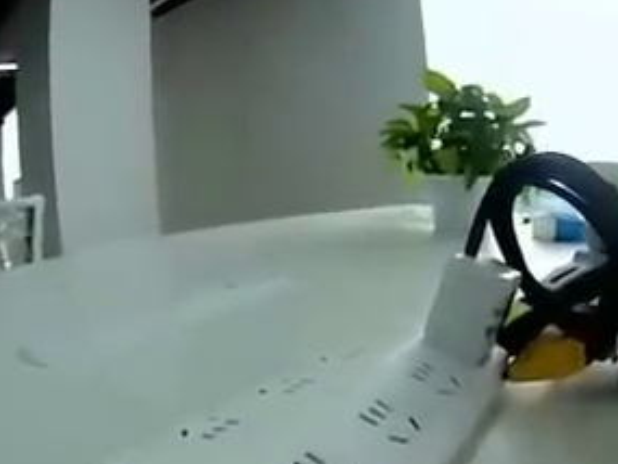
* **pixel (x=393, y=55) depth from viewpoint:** 2.5 m
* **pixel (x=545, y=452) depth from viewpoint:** 0.2 m
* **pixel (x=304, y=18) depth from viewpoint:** 2.8 m
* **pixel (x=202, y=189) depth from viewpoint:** 3.4 m
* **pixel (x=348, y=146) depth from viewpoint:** 2.7 m
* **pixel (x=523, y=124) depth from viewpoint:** 0.9 m
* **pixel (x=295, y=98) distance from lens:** 2.9 m
